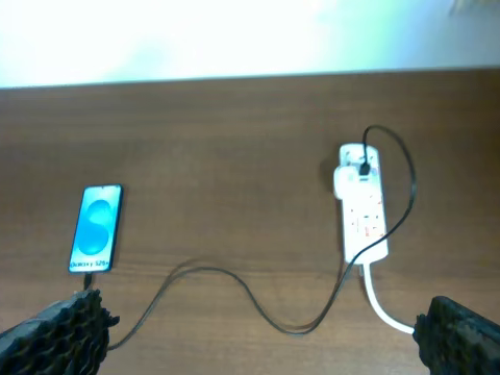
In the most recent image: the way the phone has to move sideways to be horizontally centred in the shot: right.
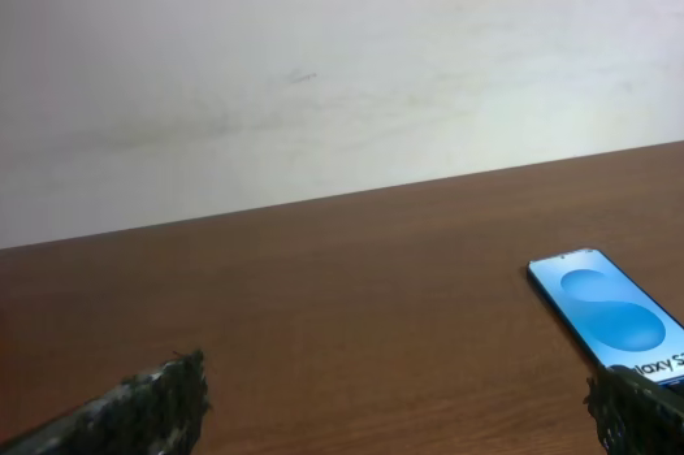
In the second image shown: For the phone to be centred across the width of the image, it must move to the left.
